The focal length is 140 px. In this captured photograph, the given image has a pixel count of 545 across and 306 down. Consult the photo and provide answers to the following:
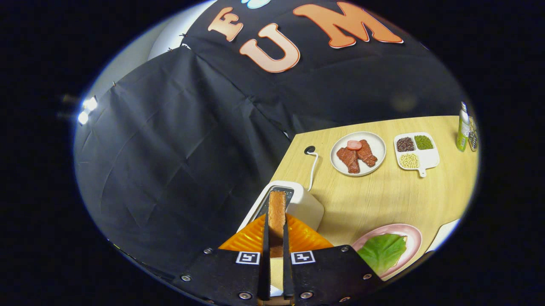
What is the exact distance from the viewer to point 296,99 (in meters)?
0.78

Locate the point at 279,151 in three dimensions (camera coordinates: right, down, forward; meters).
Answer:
(0.019, -0.063, 1.082)

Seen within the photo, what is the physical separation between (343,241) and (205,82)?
117.2 cm

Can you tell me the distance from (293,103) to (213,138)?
22.38 inches

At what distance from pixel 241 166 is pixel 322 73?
0.81 m

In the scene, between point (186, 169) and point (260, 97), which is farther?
point (260, 97)

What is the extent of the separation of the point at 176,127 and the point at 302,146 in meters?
0.74

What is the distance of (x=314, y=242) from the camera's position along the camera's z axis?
0.08m

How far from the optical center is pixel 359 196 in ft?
1.11

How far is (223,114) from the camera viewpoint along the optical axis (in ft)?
2.75

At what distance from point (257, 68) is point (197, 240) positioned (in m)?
1.30

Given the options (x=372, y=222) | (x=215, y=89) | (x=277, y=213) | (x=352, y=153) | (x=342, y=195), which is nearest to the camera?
(x=277, y=213)

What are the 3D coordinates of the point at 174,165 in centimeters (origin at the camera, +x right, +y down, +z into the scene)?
(-59.3, 4.9, 65.1)

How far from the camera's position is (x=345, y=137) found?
1.647 ft

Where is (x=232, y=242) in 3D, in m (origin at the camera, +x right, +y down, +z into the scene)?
(-0.032, 0.070, 0.080)

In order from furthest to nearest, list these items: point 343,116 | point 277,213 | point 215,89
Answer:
point 215,89 → point 343,116 → point 277,213

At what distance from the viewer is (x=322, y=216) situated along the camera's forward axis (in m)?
0.35

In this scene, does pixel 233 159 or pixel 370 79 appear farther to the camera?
pixel 233 159

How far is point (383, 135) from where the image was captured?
0.41 m

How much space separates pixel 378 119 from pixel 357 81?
9.67 inches

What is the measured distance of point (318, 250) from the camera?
0.212 ft

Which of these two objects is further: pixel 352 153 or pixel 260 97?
pixel 260 97

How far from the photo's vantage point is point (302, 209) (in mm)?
274
